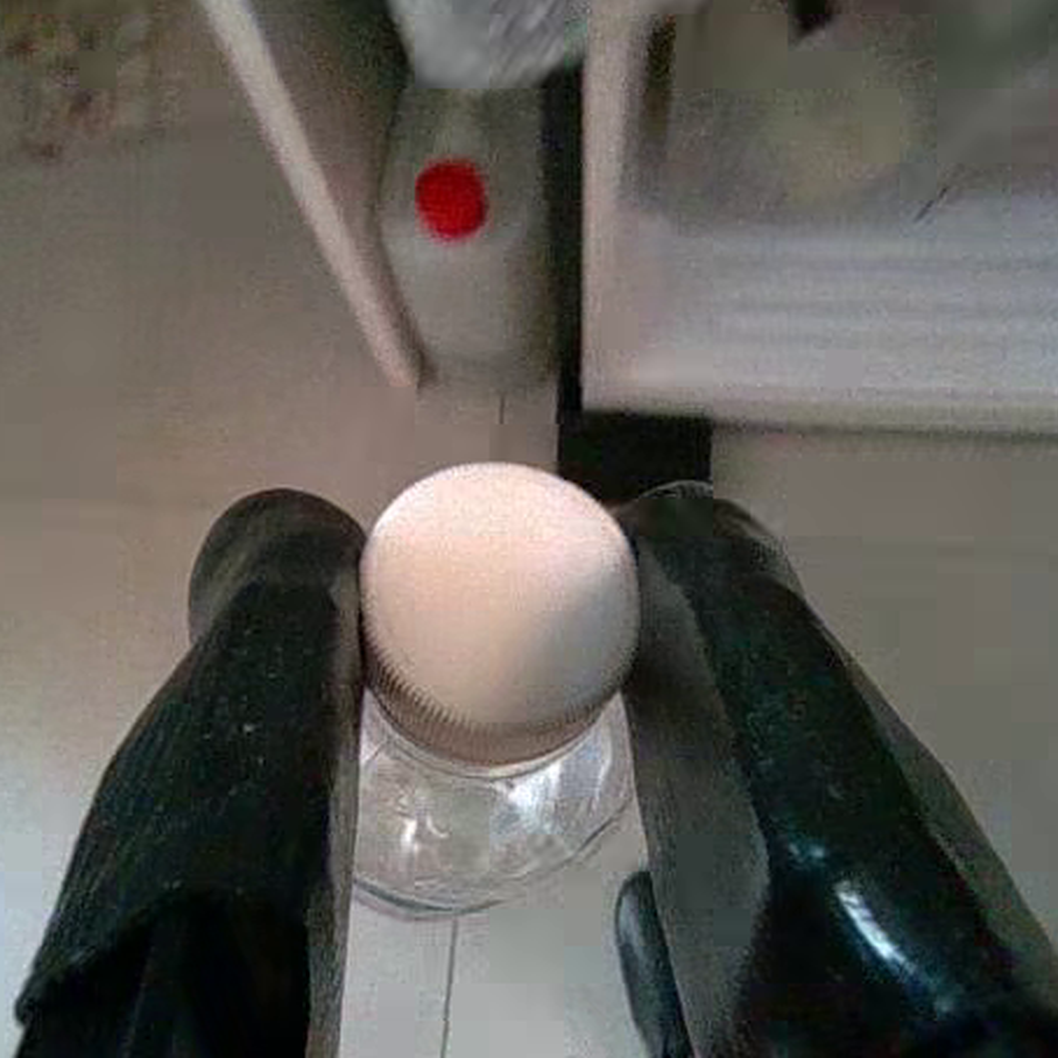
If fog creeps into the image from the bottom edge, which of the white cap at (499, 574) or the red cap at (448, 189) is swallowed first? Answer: the white cap
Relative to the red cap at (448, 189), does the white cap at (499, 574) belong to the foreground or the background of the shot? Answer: the foreground
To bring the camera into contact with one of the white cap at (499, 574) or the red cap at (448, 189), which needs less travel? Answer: the white cap
